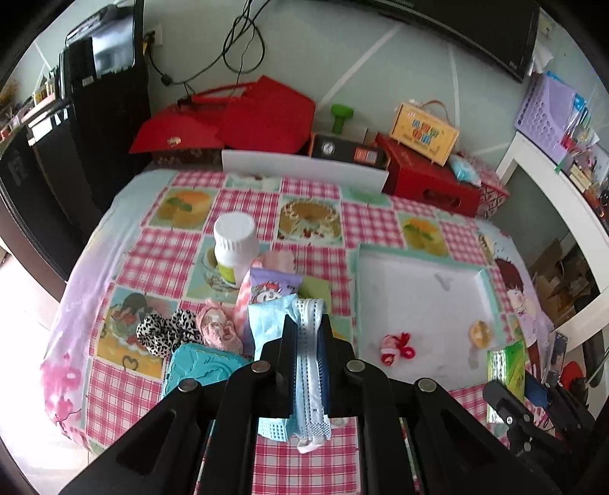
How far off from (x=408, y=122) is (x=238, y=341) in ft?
2.369

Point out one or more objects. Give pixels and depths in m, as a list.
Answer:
- pale blue face mask (308, 380): 0.101 m
- table (125, 384): 0.207 m
- white-capped bottle (235, 248): 0.254 m

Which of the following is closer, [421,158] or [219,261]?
[219,261]

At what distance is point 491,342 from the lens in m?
0.306

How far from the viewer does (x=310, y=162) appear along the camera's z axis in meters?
0.498

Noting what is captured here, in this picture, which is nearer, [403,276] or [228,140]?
[403,276]

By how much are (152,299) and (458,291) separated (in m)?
0.515

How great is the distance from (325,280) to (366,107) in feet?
2.094

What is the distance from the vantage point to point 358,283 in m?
0.333

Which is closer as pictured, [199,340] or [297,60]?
[199,340]

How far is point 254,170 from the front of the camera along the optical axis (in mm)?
514

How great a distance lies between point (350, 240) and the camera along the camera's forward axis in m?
0.404

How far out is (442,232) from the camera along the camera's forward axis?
460 millimetres

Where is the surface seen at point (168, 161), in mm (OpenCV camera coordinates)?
(-433, -322, 607)

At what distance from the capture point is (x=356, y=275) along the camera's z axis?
0.342 m

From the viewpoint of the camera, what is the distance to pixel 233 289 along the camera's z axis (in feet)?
1.053

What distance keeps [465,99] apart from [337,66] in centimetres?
46.7

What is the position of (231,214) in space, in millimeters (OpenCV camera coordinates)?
(-87, -58, 269)
